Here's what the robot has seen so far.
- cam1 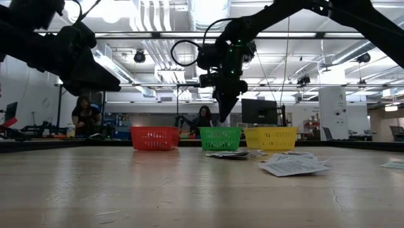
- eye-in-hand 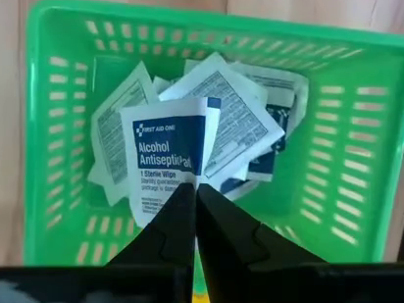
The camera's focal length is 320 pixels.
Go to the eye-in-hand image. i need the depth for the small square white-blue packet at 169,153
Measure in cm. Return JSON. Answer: {"estimate_cm": 11.7}
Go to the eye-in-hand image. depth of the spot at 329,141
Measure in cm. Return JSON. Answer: {"estimate_cm": 17.6}
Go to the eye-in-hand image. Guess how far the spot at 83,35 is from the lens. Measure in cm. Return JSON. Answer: {"estimate_cm": 13.3}
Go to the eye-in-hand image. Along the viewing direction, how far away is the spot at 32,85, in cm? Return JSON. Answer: {"estimate_cm": 11.0}
